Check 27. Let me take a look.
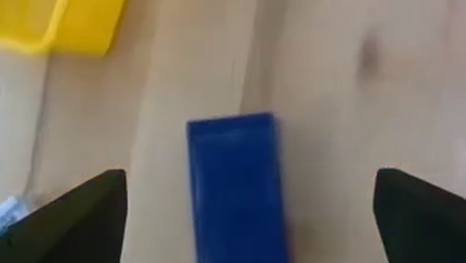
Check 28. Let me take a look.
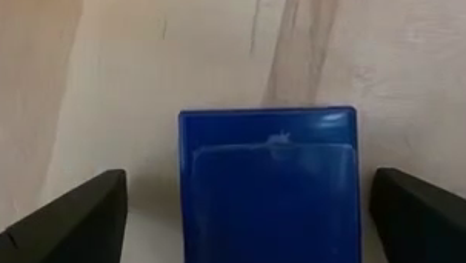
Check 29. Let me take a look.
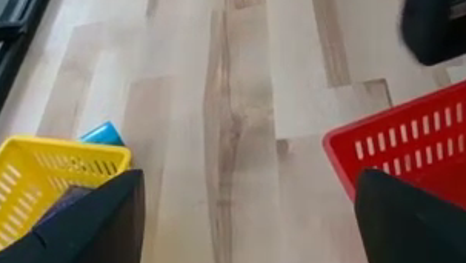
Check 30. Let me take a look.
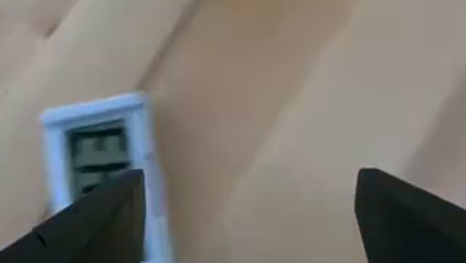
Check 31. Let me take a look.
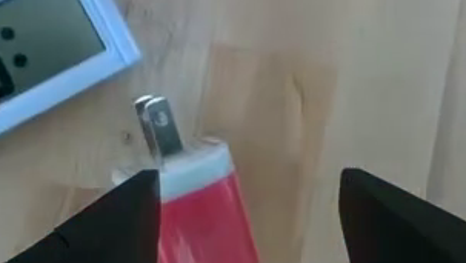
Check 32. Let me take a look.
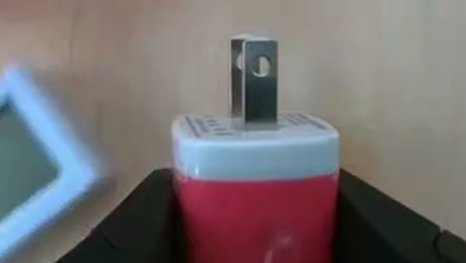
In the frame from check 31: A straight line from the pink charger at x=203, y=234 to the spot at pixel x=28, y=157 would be 5 centimetres long.
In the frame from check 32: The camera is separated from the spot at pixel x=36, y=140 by 11 centimetres.
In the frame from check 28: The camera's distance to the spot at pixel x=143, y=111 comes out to 10 centimetres.
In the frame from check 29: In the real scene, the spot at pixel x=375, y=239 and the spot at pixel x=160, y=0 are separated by 48 centimetres, point to point.
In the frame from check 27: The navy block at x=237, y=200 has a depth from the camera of 17 centimetres.
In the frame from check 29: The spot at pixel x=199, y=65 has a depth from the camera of 45 centimetres.
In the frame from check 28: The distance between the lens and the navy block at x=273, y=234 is 9 centimetres.
